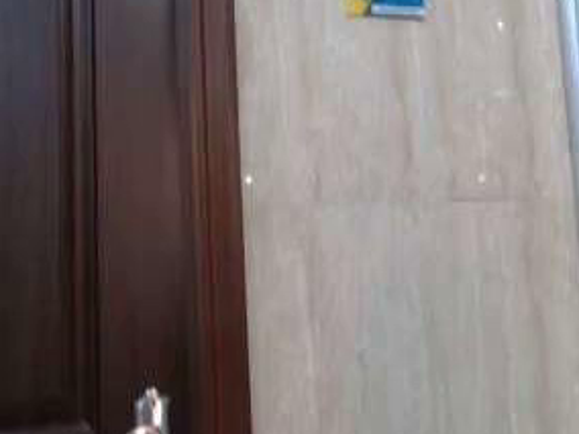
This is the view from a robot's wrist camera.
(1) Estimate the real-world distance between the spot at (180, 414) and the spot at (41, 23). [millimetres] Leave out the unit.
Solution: 437
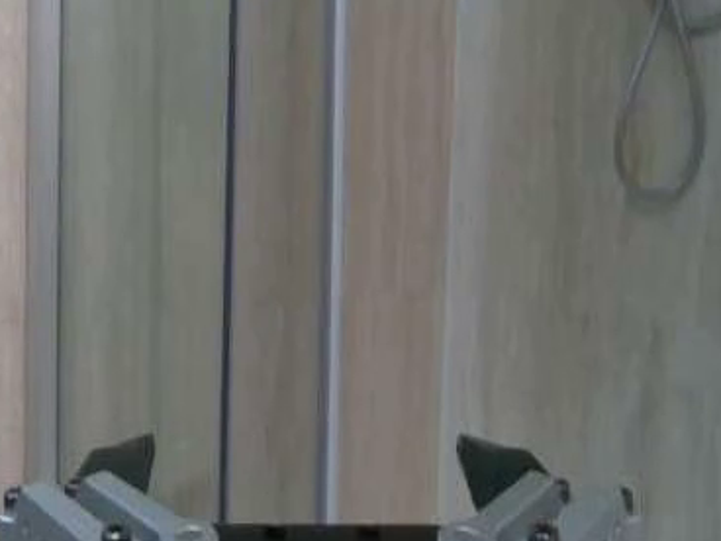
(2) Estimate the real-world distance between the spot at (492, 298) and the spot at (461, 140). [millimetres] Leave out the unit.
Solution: 245
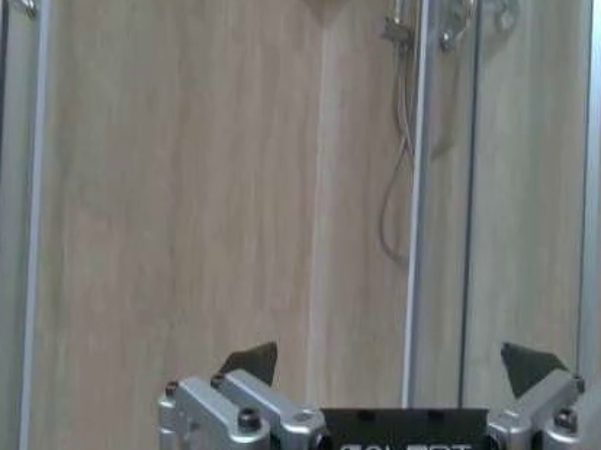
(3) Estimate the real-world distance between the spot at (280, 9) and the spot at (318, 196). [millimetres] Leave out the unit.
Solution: 425
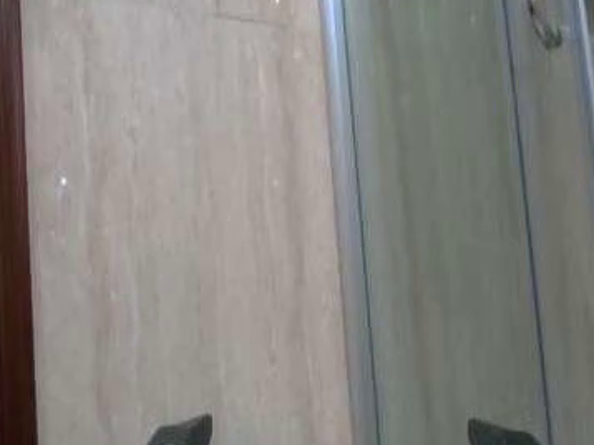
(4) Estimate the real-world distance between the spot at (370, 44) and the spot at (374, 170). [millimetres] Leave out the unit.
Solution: 163
